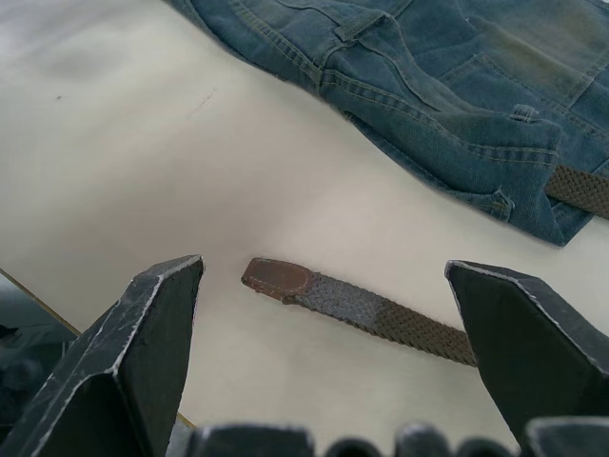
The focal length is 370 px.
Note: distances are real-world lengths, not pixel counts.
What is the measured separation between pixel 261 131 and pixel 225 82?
61mm

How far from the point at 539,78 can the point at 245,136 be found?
0.790 ft

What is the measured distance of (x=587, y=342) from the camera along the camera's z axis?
6.1 cm

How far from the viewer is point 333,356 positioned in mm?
194

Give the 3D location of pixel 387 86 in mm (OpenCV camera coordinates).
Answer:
(63, -107, 283)

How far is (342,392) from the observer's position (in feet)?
0.608

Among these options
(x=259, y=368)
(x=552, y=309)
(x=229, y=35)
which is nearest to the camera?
(x=552, y=309)

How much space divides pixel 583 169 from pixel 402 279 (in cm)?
15.3

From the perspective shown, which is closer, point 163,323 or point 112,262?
point 163,323

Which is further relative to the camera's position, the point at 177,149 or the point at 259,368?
the point at 177,149

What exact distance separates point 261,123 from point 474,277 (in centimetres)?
21.7

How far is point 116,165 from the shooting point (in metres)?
0.249

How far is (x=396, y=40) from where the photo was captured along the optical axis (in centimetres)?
31.1

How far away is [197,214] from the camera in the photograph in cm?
23.3

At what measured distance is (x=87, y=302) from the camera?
20.1 cm

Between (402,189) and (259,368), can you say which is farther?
(402,189)

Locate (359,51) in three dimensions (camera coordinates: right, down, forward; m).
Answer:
(0.043, -0.139, 0.297)

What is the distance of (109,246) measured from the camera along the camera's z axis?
219mm

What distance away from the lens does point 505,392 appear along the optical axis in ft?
0.259

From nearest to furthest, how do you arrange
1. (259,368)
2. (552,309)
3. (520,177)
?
(552,309) < (259,368) < (520,177)

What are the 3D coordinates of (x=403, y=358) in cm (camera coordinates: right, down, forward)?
(5.2, 6.9, 19.5)

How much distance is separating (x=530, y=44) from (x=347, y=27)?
163mm

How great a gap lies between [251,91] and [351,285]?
0.173 metres
